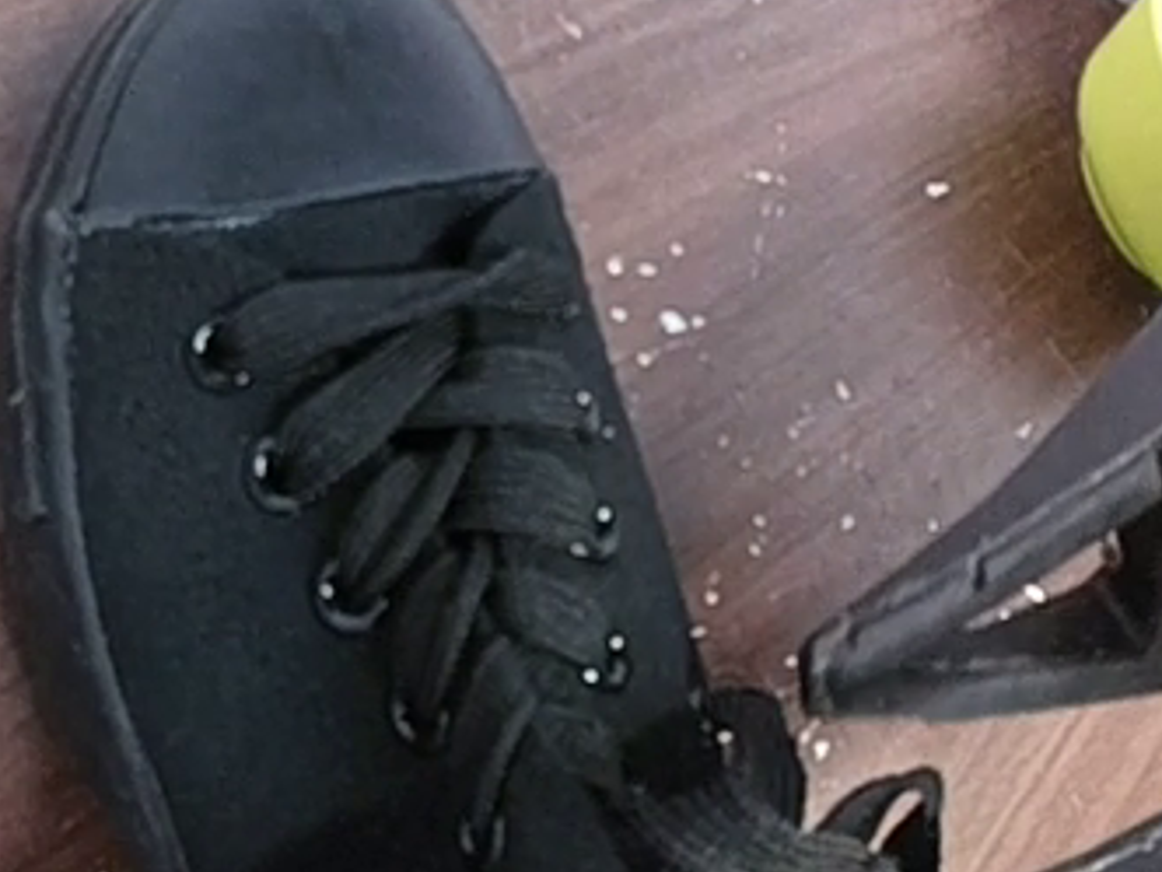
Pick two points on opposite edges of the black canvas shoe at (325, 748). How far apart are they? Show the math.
Real size: about 7.8 cm
Edges: (133, 847), (675, 570)
Size in the image = sqrt((675 - 133)^2 + (847 - 570)^2) = 609 px
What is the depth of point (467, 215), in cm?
15.2
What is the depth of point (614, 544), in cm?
14.5
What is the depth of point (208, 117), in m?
0.142
